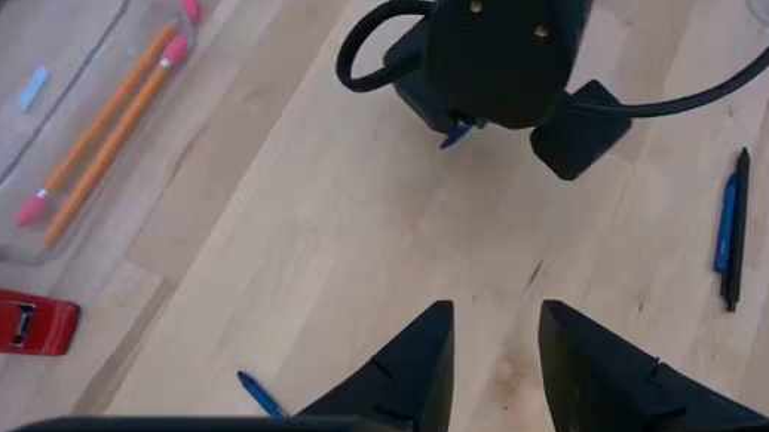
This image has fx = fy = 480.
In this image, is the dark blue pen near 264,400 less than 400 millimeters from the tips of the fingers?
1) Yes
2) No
1)

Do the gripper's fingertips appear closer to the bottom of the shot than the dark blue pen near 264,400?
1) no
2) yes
1)

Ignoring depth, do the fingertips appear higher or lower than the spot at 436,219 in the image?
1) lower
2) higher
1)

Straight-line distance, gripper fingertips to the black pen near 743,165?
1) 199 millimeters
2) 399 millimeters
2)

